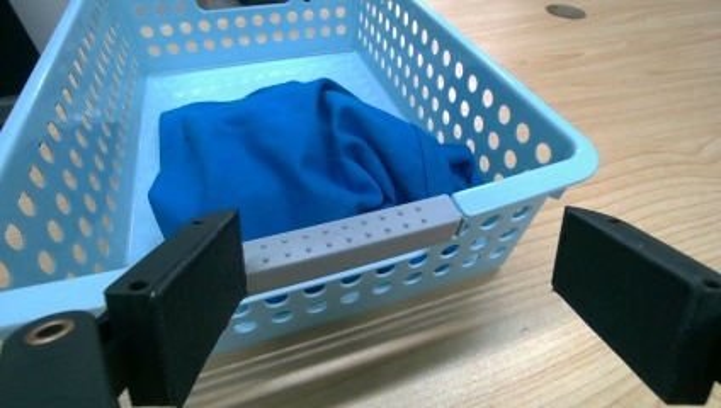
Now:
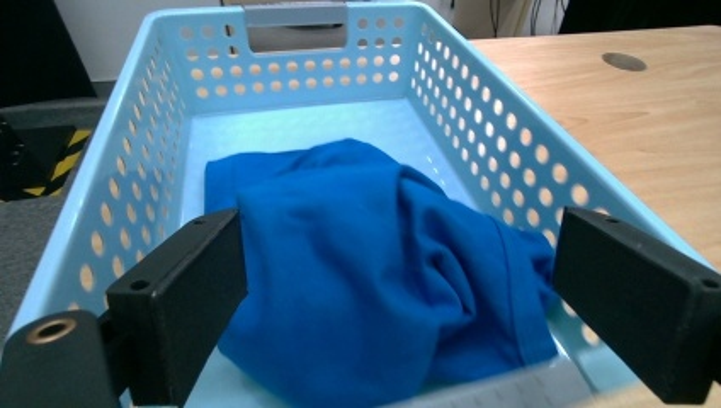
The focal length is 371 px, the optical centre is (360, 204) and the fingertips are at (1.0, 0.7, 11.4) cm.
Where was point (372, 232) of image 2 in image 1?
[297, 130]
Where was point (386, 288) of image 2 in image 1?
[310, 175]
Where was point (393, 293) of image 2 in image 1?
[316, 179]
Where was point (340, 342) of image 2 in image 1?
[273, 225]
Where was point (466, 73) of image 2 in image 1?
[407, 19]
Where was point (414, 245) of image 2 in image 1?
[333, 139]
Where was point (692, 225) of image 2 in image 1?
[611, 143]
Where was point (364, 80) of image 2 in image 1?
[313, 34]
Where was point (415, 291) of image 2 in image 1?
[339, 181]
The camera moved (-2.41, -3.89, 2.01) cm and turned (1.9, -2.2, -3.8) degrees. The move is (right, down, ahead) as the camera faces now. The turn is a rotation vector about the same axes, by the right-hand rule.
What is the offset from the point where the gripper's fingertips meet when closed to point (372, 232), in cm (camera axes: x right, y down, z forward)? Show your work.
Same point in image 1: (297, 130)
Lens distortion: small
With the camera's turn undone = (297, 130) rotated by (-1.9, 2.2, 3.8) degrees = (316, 140)
Parallax in y = 140 − 232 = -92 px
Pixels from centre = 140 − 204 = -64 px
Depth = (focal length × move down − pixels from centre × move ahead) / parallax = (371 × (-3.89) − (-64) × 2.01) / (-92) = (-1443.19 − (-128.64)) / (-92) = -1314.55 / (-92) = 14.3 cm
Right of the camera = (x − centre x) × depth / focal length = (372 − 360) × 14.3 / 371 = 0.5 cm
Down from the camera = (y − centre y) × depth / focal length = (232 − 204) × 14.3 / 371 = 1.1 cm
Offset = (right, down, depth) − fingertips = (0.5, 1.1, 14.3) − (1.0, 0.7, 11.4) = (-0.5, 0.4, 2.9) cm
Between the fingers? no
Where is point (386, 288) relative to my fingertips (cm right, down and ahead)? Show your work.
Same point in image 1: (310, 175)
Lens distortion: small
With the camera's turn undone = (310, 175) rotated by (-1.9, 2.2, 3.8) degrees = (326, 185)
Parallax in y = 185 − 288 = -103 px
Pixels from centre = 185 − 204 = -19 px
Depth = (focal length × move down − pixels from centre × move ahead) / parallax = (371 × (-3.89) − (-19) × 2.01) / (-103) = (-1443.19 − (-38.19)) / (-103) = -1405 / (-103) = 13.6 cm
Right of the camera = (x − centre x) × depth / focal length = (386 − 360) × 13.6 / 371 = 1.0 cm
Down from the camera = (y − centre y) × depth / focal length = (288 − 204) × 13.6 / 371 = 3.1 cm
Offset = (right, down, depth) − fingertips = (1.0, 3.1, 13.6) − (1.0, 0.7, 11.4) = (0.0, 2.4, 2.2) cm
Between the fingers? no
